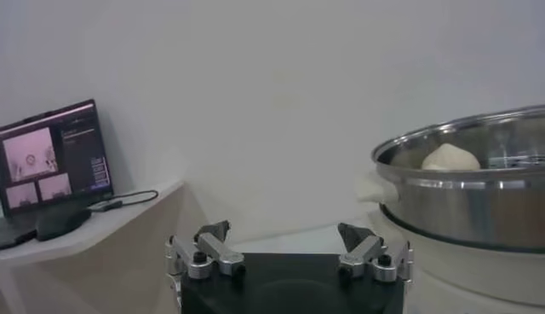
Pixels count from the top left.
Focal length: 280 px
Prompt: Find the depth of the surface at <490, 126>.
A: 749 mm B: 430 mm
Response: B

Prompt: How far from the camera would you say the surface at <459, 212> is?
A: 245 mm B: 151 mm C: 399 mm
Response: A

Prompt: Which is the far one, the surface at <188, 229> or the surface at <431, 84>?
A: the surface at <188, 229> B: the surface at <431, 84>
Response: A

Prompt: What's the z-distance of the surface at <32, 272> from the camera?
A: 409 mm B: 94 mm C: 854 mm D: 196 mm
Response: C

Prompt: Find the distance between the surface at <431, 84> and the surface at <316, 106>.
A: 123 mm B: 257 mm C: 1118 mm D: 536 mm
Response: B

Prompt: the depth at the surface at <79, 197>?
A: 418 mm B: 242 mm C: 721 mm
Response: C

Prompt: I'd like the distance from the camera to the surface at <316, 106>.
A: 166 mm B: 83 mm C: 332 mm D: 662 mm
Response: D

